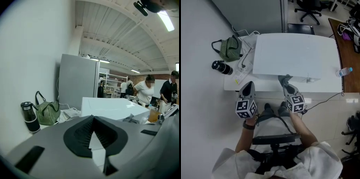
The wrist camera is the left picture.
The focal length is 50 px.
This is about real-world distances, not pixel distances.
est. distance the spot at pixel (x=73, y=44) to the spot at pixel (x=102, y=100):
70.0 inches.
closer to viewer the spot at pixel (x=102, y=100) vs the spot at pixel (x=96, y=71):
The spot at pixel (x=102, y=100).
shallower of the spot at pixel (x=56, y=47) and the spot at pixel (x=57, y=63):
The spot at pixel (x=56, y=47).
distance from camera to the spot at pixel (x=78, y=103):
34.2 inches.
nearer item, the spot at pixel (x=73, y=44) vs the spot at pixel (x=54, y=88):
The spot at pixel (x=54, y=88).
